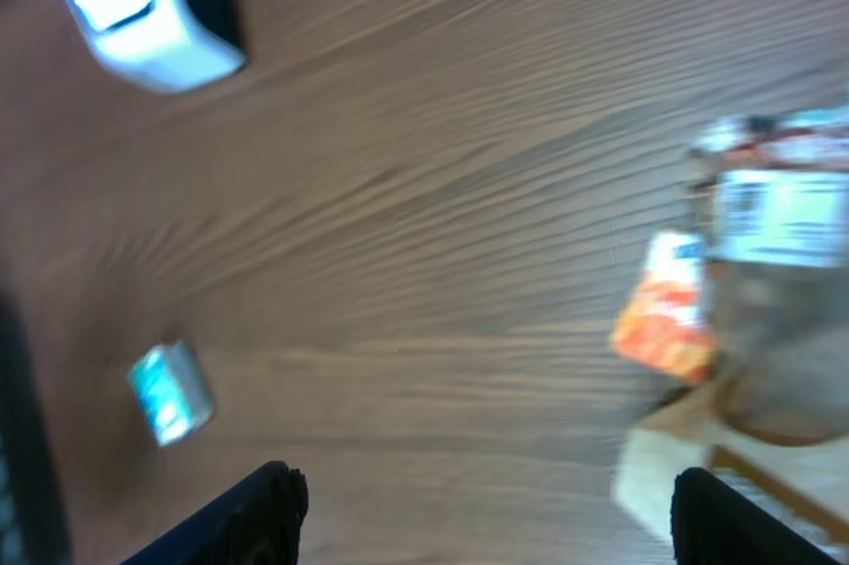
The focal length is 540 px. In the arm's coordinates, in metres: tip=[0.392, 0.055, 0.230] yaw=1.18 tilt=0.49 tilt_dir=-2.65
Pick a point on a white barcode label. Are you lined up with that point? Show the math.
White barcode label: at (786, 209)
Where the gripper would land: (651, 318)
Gap right in the picture ≈ 0.057 m
Gap up in the picture ≈ 0.056 m
Picture right, in the arm's axes = (cos(yaw), sin(yaw)) = (cos(1.18), sin(1.18)) = (0.381, 0.925)
Picture up, in the arm's axes = (-sin(yaw), cos(yaw)) = (-0.925, 0.381)
Move = gap right * picture right + gap up * picture up = 0.057 * (0.381, 0.925) + 0.056 * (-0.925, 0.381) = (-0.030, 0.074) m
Goal = tip + move = (0.392, 0.055) + (-0.030, 0.074) = (0.362, 0.129) m
Length of the move = sqrt((-0.030)^2 + 0.074^2) = 0.080 m
Lined up (within 0.02 m)? 0.080 >= 0.02, so no
